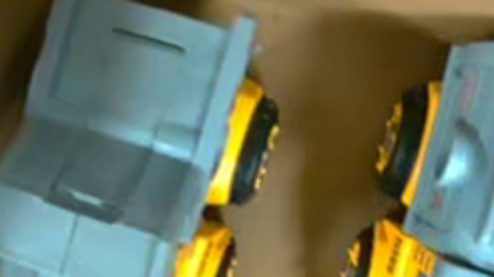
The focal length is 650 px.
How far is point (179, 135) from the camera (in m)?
0.15
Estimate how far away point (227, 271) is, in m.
0.20
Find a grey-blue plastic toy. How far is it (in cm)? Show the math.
Location: (91, 205)
Opposite edges: (22, 127), (205, 194)
Size in the image = sqrt((205 - 22)^2 + (194 - 127)^2) = 195 px
Actual size: about 4.5 cm
Depth = focal length * actual size / size in the image = 650 * 4.5 / 195 = 15.0 cm
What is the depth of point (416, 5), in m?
0.15
